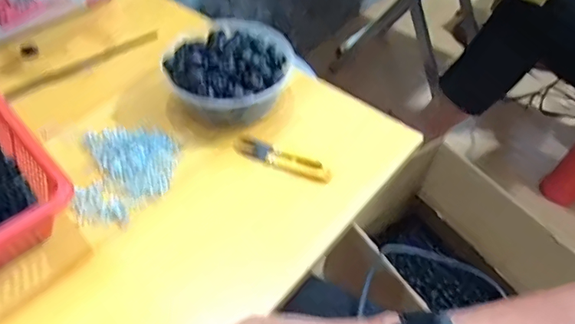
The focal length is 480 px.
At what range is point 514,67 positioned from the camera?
1330 millimetres

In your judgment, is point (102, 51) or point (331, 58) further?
point (331, 58)

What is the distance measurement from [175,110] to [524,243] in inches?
25.57

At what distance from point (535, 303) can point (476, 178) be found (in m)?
0.590

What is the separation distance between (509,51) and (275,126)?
0.968 m

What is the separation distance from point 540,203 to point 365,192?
0.706m

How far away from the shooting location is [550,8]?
3.337ft

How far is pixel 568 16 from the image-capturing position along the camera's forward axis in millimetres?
995

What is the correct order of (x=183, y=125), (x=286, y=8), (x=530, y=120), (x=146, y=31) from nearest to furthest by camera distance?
(x=183, y=125)
(x=146, y=31)
(x=286, y=8)
(x=530, y=120)

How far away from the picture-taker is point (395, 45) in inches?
57.38

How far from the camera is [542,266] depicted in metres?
0.836

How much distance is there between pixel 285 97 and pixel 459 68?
1.067 meters

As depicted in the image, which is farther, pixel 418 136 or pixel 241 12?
pixel 241 12

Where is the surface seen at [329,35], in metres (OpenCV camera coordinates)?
(0.114, -0.343, 1.313)

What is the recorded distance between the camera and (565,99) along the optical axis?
1285mm

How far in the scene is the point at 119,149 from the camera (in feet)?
1.622

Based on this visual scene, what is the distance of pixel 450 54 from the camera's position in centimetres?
143.4

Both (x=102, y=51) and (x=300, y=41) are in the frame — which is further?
(x=300, y=41)

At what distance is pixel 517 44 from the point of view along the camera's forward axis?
1.237 meters

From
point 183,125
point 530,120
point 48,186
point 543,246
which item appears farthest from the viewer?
point 530,120

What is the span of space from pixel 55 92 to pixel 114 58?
8.4 cm

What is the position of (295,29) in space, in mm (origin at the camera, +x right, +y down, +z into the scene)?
(21, -346, 1264)

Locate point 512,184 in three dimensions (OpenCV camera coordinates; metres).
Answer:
(0.520, 0.052, 1.117)
